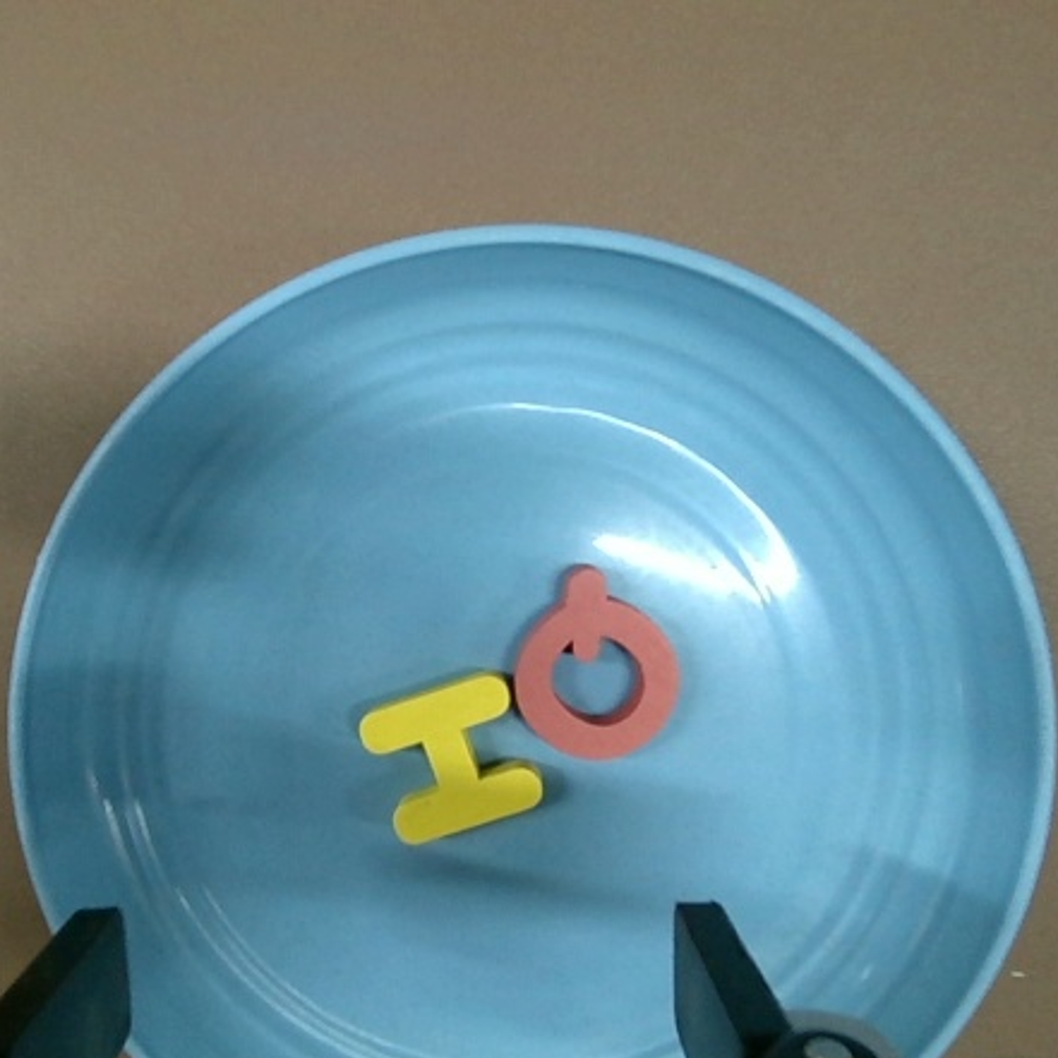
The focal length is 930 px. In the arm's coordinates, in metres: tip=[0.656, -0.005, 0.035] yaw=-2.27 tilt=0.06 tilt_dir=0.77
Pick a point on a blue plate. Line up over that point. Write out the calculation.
Blue plate: at (332, 521)
Going straight down, the gripper lands at: (418, 849)
Error right in the image ≈ -0.018 m
Error up in the image ≈ 0.068 m
Image right, in the arm's axes = (cos(yaw), sin(yaw)) = (cos(-2.27), sin(-2.27)) = (-0.644, -0.765)
Image up, in the arm's axes = (-sin(yaw), cos(yaw)) = (0.765, -0.644)
Move = error right · image right + error up · image up = -0.018 · (-0.644, -0.765) + 0.068 · (0.765, -0.644) = (0.064, -0.030) m
Goal = tip + move = (0.656, -0.005) + (0.064, -0.030) = (0.720, -0.035) m
Distance to move = √(0.064² + (-0.030)²) = 0.071 m
Lined up already (within 0.02 m)? 0.071 ≥ 0.02, so no
